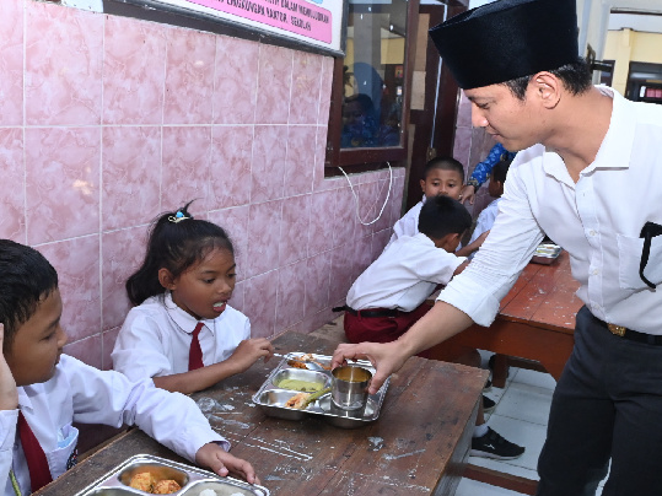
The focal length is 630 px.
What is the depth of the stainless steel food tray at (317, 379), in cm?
158.0
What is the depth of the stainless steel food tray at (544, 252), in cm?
359.4
